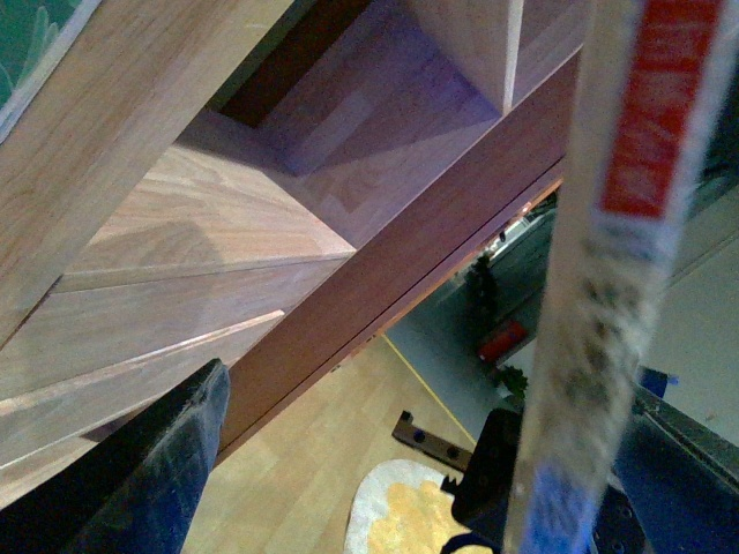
| distant one of the light wooden shelf seen at x=207, y=218, point x=635, y=80 | The light wooden shelf seen at x=207, y=218. |
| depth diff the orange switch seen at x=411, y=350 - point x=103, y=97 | Not in frame. |
